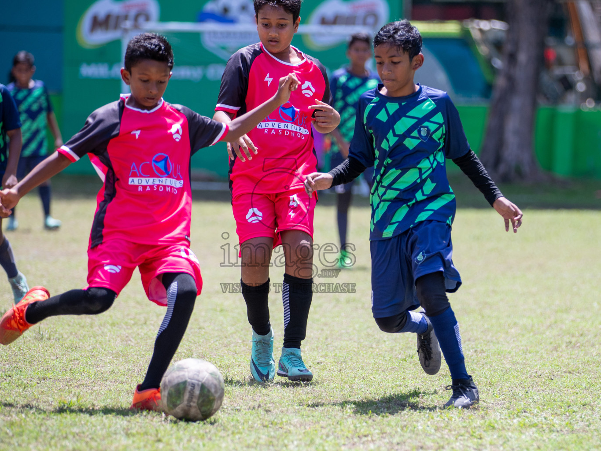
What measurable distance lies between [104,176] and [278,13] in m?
1.52

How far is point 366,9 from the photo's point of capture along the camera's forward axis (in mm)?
31281

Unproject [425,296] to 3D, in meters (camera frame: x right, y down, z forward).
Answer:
(0.63, 0.36, 6.89)

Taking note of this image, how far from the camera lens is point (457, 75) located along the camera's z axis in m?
34.7

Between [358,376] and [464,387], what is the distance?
1169 mm

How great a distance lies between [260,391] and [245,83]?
5.91ft

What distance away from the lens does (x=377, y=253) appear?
7.31m

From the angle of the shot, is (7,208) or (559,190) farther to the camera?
(559,190)

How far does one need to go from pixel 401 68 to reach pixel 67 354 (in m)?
2.81

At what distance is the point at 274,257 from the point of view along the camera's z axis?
15.5 meters

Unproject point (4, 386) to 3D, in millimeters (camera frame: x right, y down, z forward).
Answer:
(-1544, 840, 7092)

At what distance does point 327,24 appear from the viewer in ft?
104

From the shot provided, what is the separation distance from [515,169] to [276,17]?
24231mm

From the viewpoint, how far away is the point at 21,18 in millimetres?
39552

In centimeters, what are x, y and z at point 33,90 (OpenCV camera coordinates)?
(-350, -177, 1784)

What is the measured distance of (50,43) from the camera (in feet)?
126

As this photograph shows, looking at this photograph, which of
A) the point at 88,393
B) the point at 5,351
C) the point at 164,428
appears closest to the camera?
the point at 164,428

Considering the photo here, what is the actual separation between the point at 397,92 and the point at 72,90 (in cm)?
2446

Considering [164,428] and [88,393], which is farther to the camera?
[88,393]

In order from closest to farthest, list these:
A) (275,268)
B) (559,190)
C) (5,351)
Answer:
(5,351) < (275,268) < (559,190)

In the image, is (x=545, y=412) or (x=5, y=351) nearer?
(x=545, y=412)

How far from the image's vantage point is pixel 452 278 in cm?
698

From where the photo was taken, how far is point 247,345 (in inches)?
363
